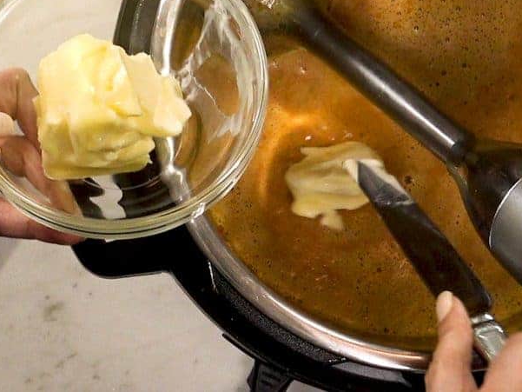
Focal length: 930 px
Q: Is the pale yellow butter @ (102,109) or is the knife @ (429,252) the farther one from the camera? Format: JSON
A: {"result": "knife"}
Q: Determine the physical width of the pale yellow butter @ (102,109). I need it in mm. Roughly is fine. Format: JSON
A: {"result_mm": 49}
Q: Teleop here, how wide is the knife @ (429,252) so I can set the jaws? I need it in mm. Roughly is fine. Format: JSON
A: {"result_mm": 18}
